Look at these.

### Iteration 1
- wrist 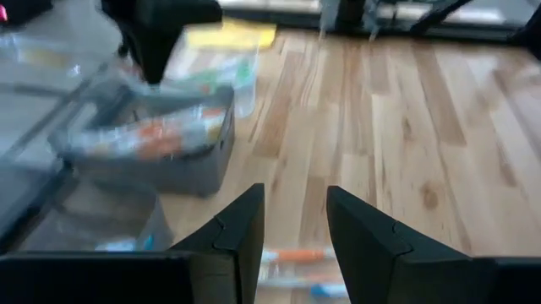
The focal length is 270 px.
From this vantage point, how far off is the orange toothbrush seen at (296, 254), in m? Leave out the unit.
0.292
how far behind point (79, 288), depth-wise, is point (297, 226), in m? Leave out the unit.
0.282
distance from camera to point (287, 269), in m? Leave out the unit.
0.286
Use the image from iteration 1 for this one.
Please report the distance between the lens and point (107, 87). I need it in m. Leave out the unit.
0.380

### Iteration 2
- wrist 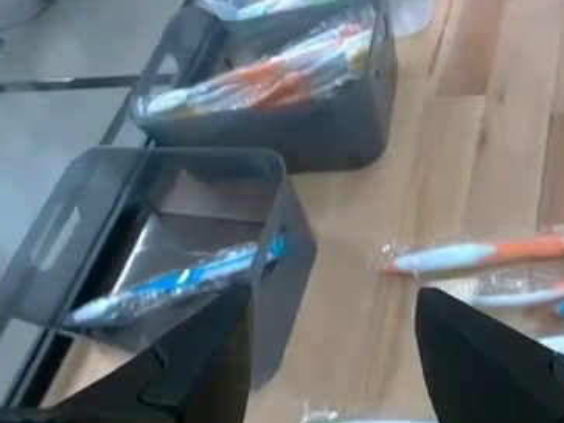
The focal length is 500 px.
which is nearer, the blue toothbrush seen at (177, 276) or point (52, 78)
blue toothbrush seen at (177, 276)
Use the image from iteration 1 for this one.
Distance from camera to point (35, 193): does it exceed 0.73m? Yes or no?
no
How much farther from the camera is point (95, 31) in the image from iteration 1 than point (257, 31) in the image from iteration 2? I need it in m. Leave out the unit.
2.095
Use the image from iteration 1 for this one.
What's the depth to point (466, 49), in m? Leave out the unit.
0.575
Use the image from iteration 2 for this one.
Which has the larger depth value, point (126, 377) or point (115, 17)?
point (115, 17)
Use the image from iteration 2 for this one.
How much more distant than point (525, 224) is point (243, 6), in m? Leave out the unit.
0.173
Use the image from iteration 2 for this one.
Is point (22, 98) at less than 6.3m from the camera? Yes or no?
yes
